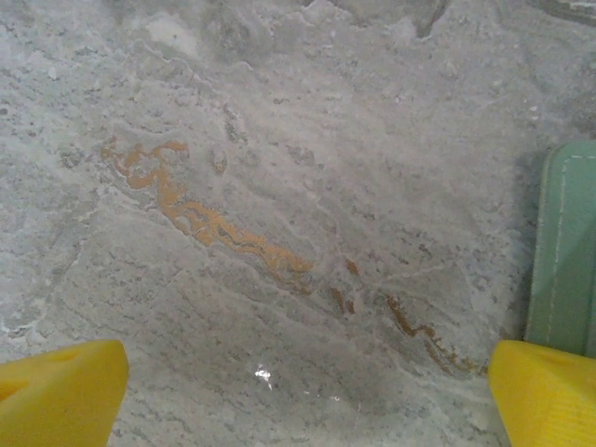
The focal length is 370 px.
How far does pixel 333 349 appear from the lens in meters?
0.10

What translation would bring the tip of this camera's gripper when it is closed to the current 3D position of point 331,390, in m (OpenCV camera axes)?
(0.007, 0.012, 0.009)

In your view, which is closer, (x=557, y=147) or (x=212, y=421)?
(x=557, y=147)

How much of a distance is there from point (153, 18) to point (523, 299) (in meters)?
0.13

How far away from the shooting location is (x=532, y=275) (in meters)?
0.09

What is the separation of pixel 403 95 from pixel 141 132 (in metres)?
0.07

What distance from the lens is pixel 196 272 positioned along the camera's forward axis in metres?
0.11

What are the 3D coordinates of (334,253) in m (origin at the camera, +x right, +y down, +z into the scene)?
(0.009, 0.008, 0.099)

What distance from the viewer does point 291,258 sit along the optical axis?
0.10m

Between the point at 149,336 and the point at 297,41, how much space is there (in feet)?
0.31

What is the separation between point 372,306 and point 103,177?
0.286 ft

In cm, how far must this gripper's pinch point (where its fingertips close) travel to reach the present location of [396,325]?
2.6

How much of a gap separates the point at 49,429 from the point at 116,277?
49 millimetres

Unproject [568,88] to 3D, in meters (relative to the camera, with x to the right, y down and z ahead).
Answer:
(0.064, -0.033, 0.087)

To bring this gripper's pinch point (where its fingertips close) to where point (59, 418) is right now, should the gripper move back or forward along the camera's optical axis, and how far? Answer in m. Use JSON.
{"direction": "back", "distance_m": 0.023}

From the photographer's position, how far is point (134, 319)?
0.11 meters

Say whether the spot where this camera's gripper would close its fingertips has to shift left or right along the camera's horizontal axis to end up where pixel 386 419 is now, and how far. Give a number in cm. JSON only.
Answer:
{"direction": "right", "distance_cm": 2.2}

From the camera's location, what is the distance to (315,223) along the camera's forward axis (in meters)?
0.10

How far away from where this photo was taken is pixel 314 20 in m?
0.10

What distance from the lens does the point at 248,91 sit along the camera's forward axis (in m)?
0.10

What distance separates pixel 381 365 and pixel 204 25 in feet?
0.35

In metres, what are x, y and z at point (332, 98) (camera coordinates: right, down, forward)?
(0.008, -0.033, 0.097)

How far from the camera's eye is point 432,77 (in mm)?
92
